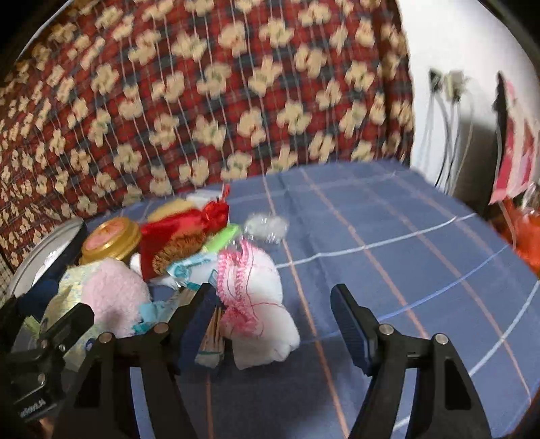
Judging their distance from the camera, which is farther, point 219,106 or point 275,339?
point 219,106

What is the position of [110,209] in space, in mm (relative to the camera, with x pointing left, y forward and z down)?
(433, 428, -62)

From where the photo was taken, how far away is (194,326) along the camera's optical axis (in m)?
0.080

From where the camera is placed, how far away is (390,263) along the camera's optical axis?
203 mm

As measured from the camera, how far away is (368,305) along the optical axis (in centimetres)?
16.7

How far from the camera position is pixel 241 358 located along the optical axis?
0.127 meters

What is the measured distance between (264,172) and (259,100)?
172mm

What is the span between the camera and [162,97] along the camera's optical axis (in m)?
0.313

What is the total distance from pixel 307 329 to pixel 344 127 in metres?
0.449

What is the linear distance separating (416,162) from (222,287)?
0.650 m

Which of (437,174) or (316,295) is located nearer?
(316,295)

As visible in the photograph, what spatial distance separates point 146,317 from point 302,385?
139 mm

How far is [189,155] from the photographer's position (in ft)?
1.358

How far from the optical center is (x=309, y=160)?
47.0 centimetres

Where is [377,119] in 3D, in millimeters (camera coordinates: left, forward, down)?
(-267, 421, -288)

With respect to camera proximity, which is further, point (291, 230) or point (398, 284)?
point (291, 230)

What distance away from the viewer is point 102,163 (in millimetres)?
349
